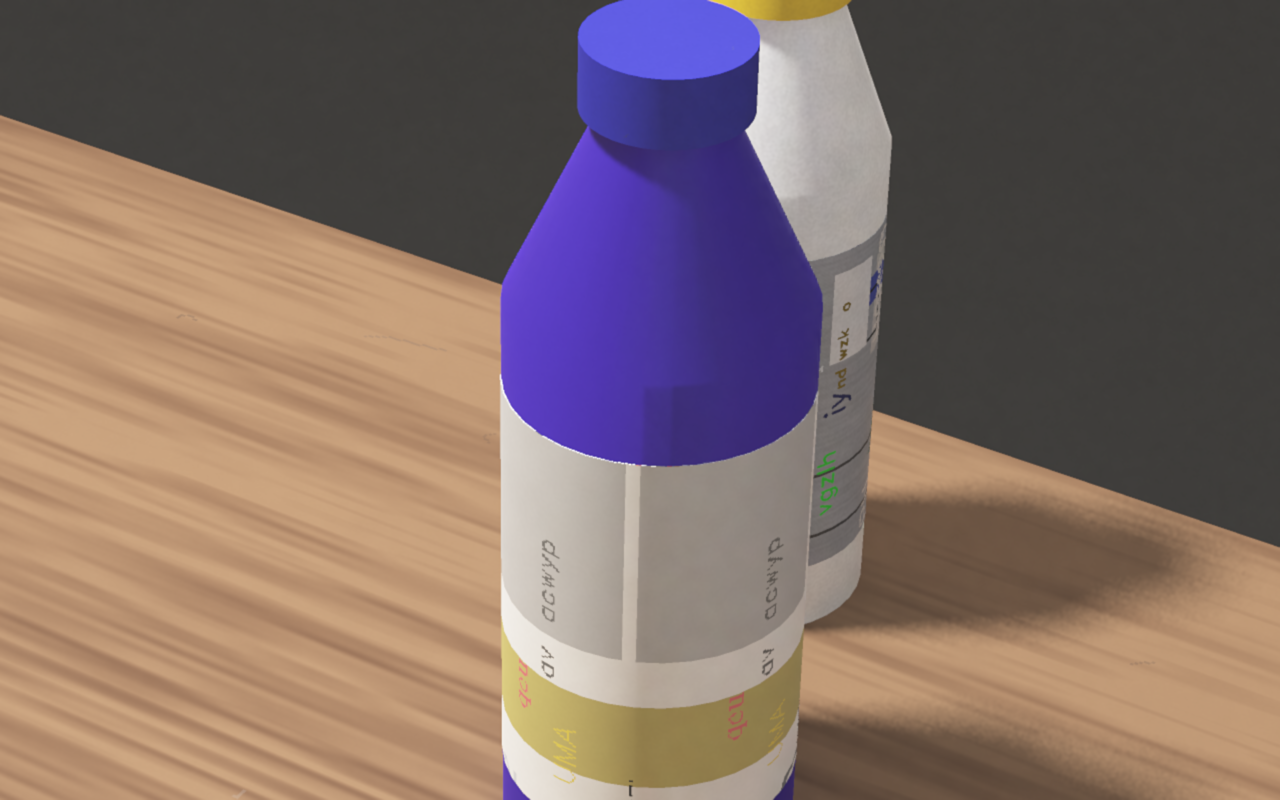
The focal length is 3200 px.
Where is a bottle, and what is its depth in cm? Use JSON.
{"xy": [657, 434], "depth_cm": 53.7}
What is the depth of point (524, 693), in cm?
58.4
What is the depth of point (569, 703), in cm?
57.5
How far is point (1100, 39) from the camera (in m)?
2.636
